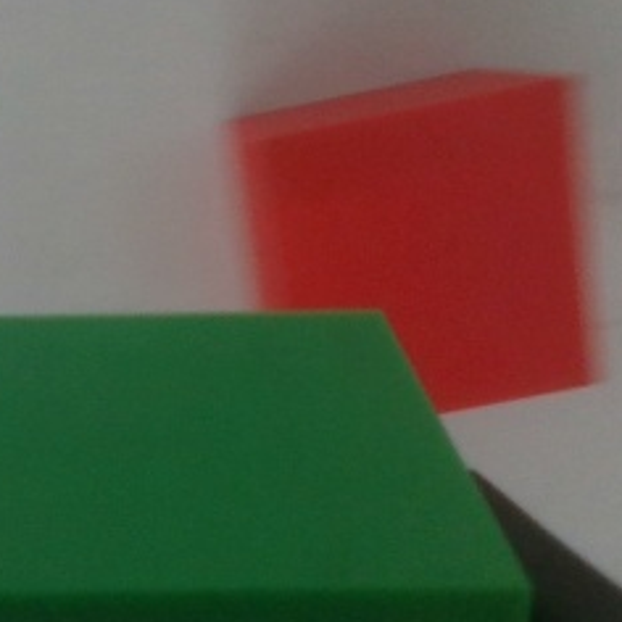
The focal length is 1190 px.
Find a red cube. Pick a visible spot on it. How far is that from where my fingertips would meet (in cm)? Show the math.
Where the fingertips would meet: pixel (179, 566), depth ≈ 11.9 cm
Red cube: pixel (412, 180), depth ≈ 18.2 cm
Ahead = object depth − fingertip depth = 18.2 − 11.9 = 6.3 cm
Right of the fingertips ≈ 3.7 cm
Down from the fingertips ≈ -4.4 cm
Distance = √(ahead² + right² + down²) = √(6.3² + 3.7² + (-4.4)²) = 8.5 cm
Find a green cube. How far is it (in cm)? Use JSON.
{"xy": [167, 552], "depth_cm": 9.5}
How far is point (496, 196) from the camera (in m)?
0.182
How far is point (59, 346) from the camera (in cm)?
14.2
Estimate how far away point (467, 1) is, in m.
0.229
